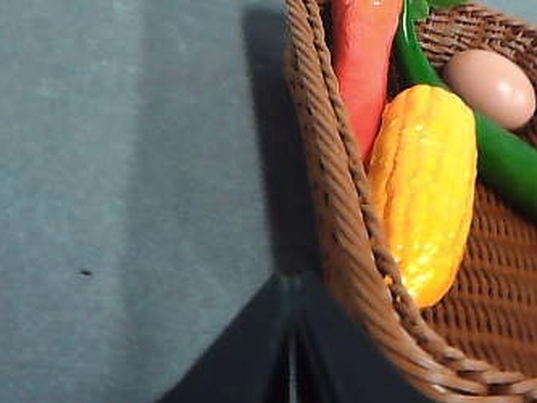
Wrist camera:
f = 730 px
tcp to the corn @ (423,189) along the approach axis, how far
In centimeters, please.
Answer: 16 cm forward.
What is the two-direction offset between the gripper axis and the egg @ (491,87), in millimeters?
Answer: To line the gripper up with the egg @ (491,87) in its own frame, it should move 117 mm to the right and 66 mm down.
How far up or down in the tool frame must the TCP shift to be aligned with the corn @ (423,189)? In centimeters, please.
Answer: For the arm to point straight at the corn @ (423,189), its up/down shift in the gripper's own frame is 6 cm down.
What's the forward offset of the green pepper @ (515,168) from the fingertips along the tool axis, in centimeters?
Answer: I'd say 24 cm.
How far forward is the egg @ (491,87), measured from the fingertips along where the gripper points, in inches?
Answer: 12 in.
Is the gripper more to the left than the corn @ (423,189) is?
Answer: yes
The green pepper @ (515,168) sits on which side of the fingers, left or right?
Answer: I'd say right.
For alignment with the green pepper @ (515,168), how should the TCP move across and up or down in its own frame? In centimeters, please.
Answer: The sideways and vertical offset from the gripper's axis to the green pepper @ (515,168) is 11 cm to the right and 9 cm down.
